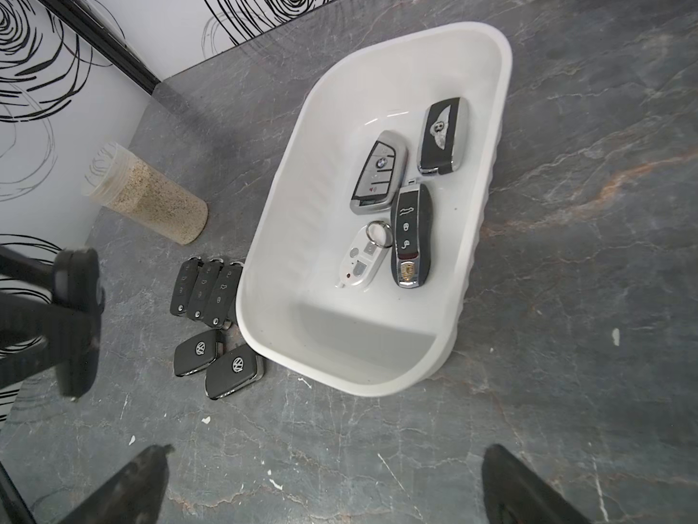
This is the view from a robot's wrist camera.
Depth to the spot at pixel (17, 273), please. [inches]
It's roughly 5.6 inches from the lens.
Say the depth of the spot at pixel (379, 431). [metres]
Somewhere near 0.226 metres.
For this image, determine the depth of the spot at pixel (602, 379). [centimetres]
Estimated at 18.6 centimetres.
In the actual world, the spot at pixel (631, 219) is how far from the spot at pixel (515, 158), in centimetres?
My estimate is 8.0 centimetres.
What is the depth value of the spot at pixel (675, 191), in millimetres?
Estimated at 202 millimetres.
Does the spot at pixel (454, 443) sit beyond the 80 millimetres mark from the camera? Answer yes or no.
Yes
